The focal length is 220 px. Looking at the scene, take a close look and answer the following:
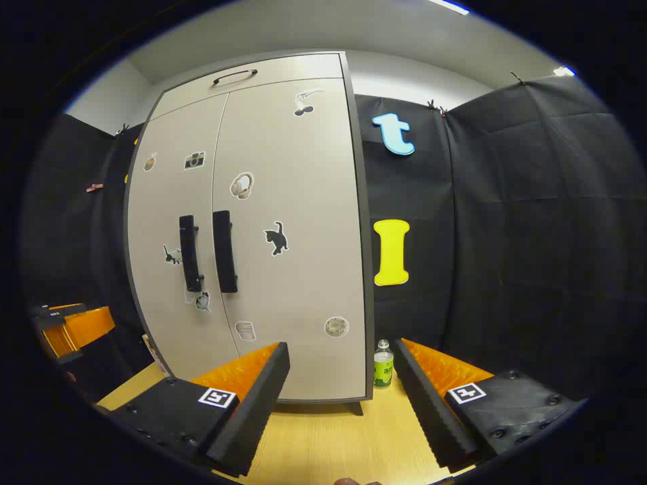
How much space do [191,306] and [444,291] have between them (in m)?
0.969

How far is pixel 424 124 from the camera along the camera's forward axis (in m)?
0.884

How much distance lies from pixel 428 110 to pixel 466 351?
1.431 metres

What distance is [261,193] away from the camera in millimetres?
323

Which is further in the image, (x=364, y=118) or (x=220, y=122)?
(x=364, y=118)

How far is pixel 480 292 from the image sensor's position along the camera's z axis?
68.5 centimetres

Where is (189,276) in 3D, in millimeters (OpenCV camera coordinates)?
(-217, 60, 298)

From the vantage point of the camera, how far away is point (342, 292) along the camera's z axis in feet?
1.078

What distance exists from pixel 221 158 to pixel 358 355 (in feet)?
1.519

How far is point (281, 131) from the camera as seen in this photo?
319 millimetres

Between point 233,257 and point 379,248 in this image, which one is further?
point 379,248

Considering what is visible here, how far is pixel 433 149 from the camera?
2.855ft

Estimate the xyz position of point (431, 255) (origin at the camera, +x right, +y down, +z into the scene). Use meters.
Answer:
(0.470, 0.063, 0.856)

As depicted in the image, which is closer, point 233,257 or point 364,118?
point 233,257

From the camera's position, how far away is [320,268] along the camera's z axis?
32.7 cm

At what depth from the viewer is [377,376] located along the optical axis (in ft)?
1.638

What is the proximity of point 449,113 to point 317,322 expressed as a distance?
51.64 inches

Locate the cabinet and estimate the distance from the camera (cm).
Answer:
[302, 283], 32.8 cm

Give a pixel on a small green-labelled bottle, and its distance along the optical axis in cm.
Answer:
(383, 364), 50.0 cm
